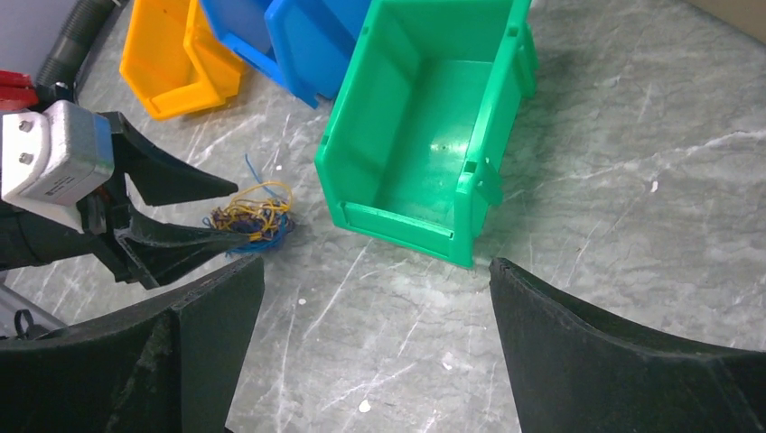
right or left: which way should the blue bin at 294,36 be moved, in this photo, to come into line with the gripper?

right

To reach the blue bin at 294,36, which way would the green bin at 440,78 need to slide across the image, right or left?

left

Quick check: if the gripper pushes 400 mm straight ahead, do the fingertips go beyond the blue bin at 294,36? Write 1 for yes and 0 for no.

1

